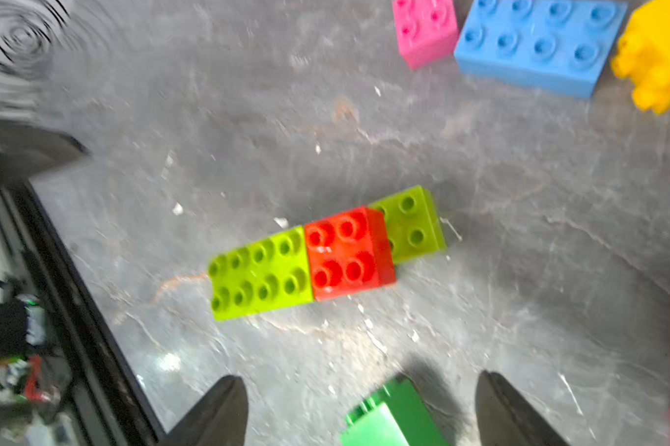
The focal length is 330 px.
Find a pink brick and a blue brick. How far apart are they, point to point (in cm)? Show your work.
Pink brick: pixel (423, 8), depth: about 17.6 cm
Blue brick: pixel (534, 40), depth: about 14.4 cm
Offset across the image: about 5.2 cm
Depth offset = 17.6 - 14.4 = 3.2 cm
Distance = sqrt(offset across the image^2 + depth offset^2) = sqrt(5.2^2 + 3.2^2) = 6.1 cm
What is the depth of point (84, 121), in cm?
38.6
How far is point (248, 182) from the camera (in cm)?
25.0
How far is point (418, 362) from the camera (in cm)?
17.6
